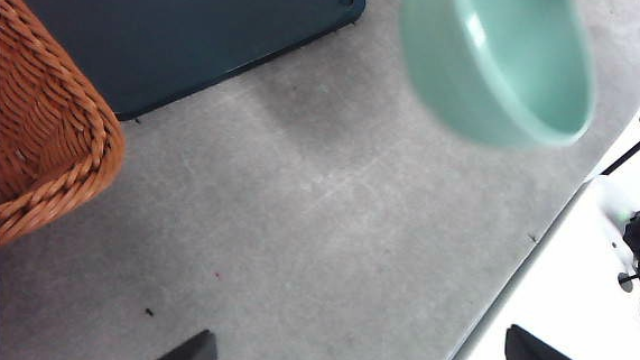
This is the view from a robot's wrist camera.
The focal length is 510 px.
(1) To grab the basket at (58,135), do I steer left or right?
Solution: left
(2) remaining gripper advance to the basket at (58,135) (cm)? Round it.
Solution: 15
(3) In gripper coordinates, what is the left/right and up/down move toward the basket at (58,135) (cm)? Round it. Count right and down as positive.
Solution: [-15, -2]
